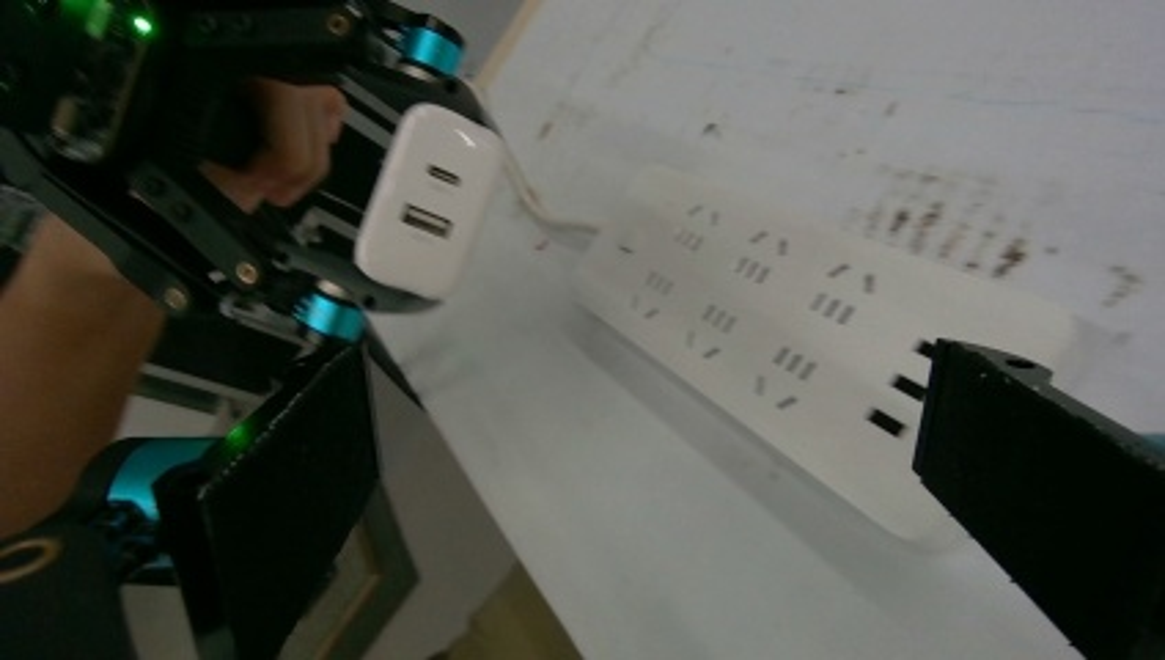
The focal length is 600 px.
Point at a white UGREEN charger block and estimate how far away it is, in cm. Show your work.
Position in the image: (443, 166)
Edge pixels: (399, 287), (459, 116)
Size in pixels = √((459 − 399)² + (287 − 116)²) = 181 px
Real size ≈ 4.8 cm
Distance from the camera = focal length × real size / size in pixels = 600 × 4.8 / 181 = 15.9 cm
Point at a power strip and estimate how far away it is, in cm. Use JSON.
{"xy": [789, 314], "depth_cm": 23.6}
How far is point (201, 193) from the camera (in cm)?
16.4
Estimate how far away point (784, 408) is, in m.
0.22
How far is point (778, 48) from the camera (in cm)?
33.6
